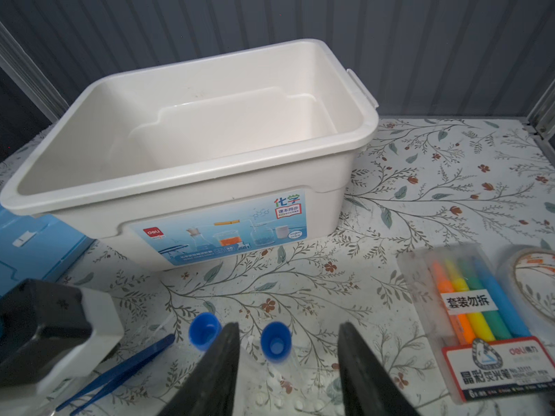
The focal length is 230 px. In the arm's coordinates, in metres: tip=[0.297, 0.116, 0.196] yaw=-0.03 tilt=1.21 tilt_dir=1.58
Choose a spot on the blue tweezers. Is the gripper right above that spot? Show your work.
Blue tweezers: at (125, 370)
Spot straight below the gripper: (292, 350)
Error right in the image ~ -0.187 m
Error up in the image ~ 0.017 m, ignoring height (the point only appears below the landing spot because of the viewpoint)
Image right, in the arm's axes = (cos(yaw), sin(yaw)) = (cos(-0.03), sin(-0.03)) = (1.000, -0.030)
Image up, in the arm's axes = (-sin(yaw), cos(yaw)) = (0.030, 1.000)
Move = error right * image right + error up * image up = -0.187 * (1.000, -0.030) + 0.017 * (0.030, 1.000) = (-0.186, 0.023) m
Goal = tip + move = (0.297, 0.116) + (-0.186, 0.023) = (0.111, 0.139) m
Length of the move = sqrt((-0.186)**2 + 0.023**2) = 0.187 m
Lined up (within 0.02 m)? 0.187 >= 0.02, so no
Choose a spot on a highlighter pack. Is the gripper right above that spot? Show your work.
Highlighter pack: at (495, 361)
Spot straight below the gripper: (292, 350)
Error right in the image ~ 0.177 m
Error up in the image ~ 0.015 m, ignoring height (the point only appears below the landing spot because of the viewpoint)
Image right, in the arm's axes = (cos(yaw), sin(yaw)) = (cos(-0.03), sin(-0.03)) = (1.000, -0.030)
Image up, in the arm's axes = (-sin(yaw), cos(yaw)) = (0.030, 1.000)
Move = error right * image right + error up * image up = 0.177 * (1.000, -0.030) + 0.015 * (0.030, 1.000) = (0.177, 0.010) m
Goal = tip + move = (0.297, 0.116) + (0.177, 0.010) = (0.474, 0.126) m
Length of the move = sqrt(0.177**2 + 0.010**2) = 0.177 m
Lined up (within 0.02 m)? 0.177 >= 0.02, so no
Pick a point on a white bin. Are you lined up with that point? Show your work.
White bin: at (169, 152)
Spot straight below the gripper: (292, 350)
Error right in the image ~ -0.216 m
Error up in the image ~ 0.308 m
Image right, in the arm's axes = (cos(yaw), sin(yaw)) = (cos(-0.03), sin(-0.03)) = (1.000, -0.030)
Image up, in the arm's axes = (-sin(yaw), cos(yaw)) = (0.030, 1.000)
Move = error right * image right + error up * image up = -0.216 * (1.000, -0.030) + 0.308 * (0.030, 1.000) = (-0.207, 0.314) m
Goal = tip + move = (0.297, 0.116) + (-0.207, 0.314) = (0.090, 0.430) m
Length of the move = sqrt((-0.207)**2 + 0.314**2) = 0.376 m
Lined up (within 0.02 m)? 0.376 >= 0.02, so no
